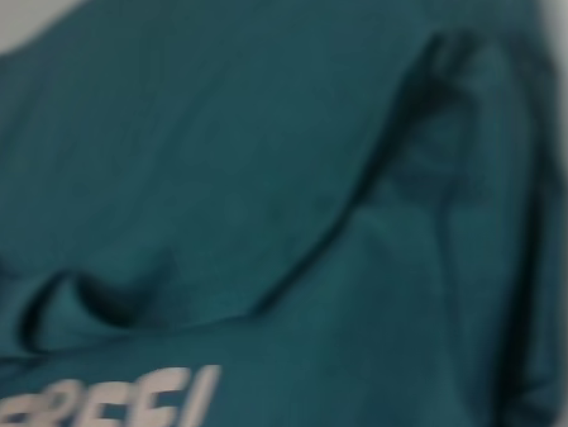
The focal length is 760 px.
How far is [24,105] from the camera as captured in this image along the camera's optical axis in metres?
0.676

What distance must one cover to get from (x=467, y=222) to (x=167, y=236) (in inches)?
7.71

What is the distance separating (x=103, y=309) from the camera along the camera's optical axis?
0.447 m

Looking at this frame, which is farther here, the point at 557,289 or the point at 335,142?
the point at 335,142

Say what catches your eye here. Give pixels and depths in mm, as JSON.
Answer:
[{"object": "shirt", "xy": [263, 170], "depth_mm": 433}]

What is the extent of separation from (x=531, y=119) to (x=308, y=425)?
6.47 inches

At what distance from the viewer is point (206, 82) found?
0.511 meters

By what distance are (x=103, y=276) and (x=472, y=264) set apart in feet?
0.816

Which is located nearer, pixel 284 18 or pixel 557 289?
pixel 557 289

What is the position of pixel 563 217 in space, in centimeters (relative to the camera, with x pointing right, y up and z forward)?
(11.1, -0.2, 31.1)

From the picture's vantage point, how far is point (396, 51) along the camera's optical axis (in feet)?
1.345

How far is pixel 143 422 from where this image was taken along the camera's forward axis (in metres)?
0.397

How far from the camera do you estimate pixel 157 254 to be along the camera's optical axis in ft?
1.500

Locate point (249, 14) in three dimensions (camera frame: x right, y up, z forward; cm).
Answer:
(-2.3, 13.3, 51.7)

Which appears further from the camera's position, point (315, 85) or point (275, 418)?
point (315, 85)

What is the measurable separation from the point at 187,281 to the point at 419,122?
0.155 meters

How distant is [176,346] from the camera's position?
0.409m

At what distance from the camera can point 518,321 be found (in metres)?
0.302
